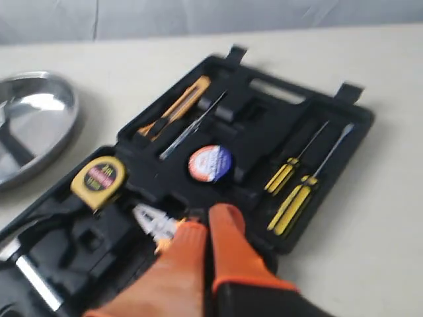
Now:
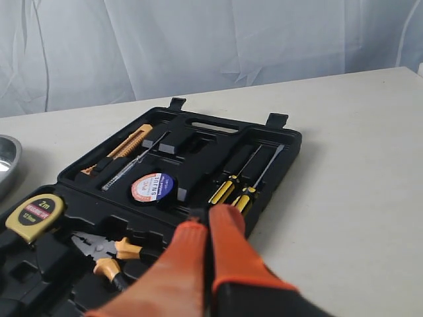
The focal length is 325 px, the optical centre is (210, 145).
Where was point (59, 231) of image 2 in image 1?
[123, 196]
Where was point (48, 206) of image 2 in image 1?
[111, 172]
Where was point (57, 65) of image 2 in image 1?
out of view
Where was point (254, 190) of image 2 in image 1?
[315, 181]
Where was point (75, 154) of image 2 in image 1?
[130, 103]
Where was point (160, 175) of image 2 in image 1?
[218, 149]
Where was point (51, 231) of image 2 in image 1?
[114, 197]
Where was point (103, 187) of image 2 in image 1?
[161, 156]
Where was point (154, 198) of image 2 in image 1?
[212, 178]
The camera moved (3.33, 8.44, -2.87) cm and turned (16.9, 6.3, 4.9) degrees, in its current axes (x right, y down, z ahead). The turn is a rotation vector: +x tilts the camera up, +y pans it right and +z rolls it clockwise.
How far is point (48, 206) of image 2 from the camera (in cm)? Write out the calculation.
In image 1: (111, 172)
Lens distortion: small
Without the rotation = (111, 172) rotated by (-16.9, -6.3, -4.9) degrees = (68, 289)
Disparity in y = 289 - 206 = 83 px
Pixels from centre = 289 - 145 = 144 px
Depth = (focal length * move down - pixels from centre * move ahead) / disparity = (325 * 8.44 - 144 * (-2.87)) / 83 = (2743 - (-413.28)) / 83 = 3156.28 / 83 = 38.0 cm
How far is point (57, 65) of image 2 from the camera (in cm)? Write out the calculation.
In image 1: out of view, so can't triangulate
Estimated depth: about 70.1 cm
